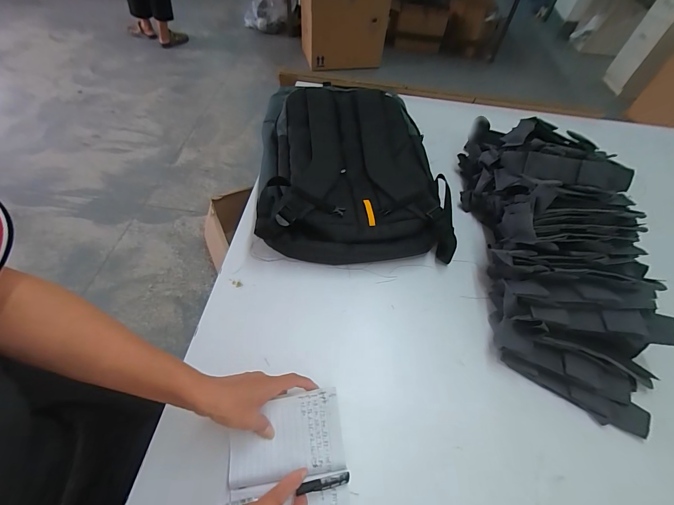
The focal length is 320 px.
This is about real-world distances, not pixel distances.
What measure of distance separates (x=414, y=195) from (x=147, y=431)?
22.67 inches

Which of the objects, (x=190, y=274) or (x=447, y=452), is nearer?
(x=447, y=452)

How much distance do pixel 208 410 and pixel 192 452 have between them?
0.403 ft

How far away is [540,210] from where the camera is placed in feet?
1.66

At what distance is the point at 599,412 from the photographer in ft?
1.48

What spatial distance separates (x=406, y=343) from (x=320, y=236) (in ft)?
0.73

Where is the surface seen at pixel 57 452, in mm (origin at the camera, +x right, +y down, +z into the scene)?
(-275, 197, 313)

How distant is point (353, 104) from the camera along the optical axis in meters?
0.73

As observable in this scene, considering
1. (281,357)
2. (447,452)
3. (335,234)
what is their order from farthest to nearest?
(335,234) > (281,357) > (447,452)

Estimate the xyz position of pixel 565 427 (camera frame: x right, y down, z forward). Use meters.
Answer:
(0.319, 0.244, 0.443)

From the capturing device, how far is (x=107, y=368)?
296 millimetres

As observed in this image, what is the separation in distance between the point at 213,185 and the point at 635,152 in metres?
1.91

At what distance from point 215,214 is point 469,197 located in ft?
3.61

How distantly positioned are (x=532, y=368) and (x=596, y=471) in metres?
0.14

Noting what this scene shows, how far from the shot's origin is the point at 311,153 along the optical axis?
0.64 m

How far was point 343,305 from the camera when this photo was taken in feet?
1.75

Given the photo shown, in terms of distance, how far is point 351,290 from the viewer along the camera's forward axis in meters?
0.55

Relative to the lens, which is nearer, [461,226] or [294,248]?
[294,248]

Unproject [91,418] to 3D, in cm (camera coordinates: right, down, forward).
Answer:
(-29.8, 20.2, 38.5)

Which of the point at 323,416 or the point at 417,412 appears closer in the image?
the point at 323,416

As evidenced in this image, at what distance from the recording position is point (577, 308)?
18.50 inches

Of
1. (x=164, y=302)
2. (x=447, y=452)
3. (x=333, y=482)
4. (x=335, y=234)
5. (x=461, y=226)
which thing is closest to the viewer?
(x=333, y=482)

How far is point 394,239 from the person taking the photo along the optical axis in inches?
21.74
